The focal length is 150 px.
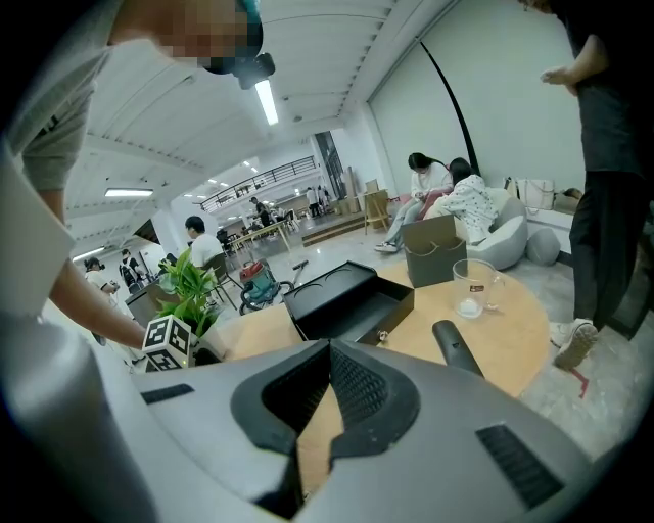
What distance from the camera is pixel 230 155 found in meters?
2.958

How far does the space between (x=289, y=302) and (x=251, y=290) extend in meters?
1.339

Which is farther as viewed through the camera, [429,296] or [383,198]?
[383,198]

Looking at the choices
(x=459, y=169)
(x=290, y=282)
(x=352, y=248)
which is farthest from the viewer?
(x=352, y=248)

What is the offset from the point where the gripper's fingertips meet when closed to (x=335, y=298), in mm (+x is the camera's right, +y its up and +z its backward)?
(22, -29, -250)

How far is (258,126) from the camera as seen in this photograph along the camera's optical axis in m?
2.302

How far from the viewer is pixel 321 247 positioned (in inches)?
115.62

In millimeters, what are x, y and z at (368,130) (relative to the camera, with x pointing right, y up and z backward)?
(758, 2602, -2405)

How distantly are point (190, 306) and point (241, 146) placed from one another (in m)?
4.200

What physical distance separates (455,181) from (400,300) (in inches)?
49.58

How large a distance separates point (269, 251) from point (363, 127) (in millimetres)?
3626

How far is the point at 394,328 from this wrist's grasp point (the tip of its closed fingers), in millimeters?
256

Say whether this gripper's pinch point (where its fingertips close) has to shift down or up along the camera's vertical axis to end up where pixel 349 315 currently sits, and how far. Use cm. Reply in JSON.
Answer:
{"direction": "down", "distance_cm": 7.7}

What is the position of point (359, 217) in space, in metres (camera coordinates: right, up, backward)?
(0.729, 1.147, -3.651)

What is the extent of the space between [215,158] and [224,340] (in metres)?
4.344

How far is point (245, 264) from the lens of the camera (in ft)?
5.146

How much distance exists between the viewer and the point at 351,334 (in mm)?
322

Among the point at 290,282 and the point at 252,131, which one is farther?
the point at 252,131

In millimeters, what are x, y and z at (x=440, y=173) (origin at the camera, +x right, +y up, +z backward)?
(1111, 906, -1212)

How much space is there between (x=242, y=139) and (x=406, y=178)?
11.520 ft

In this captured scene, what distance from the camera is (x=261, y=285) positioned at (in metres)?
1.551

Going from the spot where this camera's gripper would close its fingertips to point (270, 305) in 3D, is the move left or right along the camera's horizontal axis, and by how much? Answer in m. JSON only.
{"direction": "left", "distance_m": 0.596}

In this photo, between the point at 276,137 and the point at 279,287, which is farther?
the point at 276,137

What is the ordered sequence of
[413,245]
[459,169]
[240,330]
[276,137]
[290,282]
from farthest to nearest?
[276,137]
[290,282]
[459,169]
[240,330]
[413,245]

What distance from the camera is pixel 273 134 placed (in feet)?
9.545

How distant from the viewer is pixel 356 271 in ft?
1.448

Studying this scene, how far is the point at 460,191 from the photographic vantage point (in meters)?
0.866
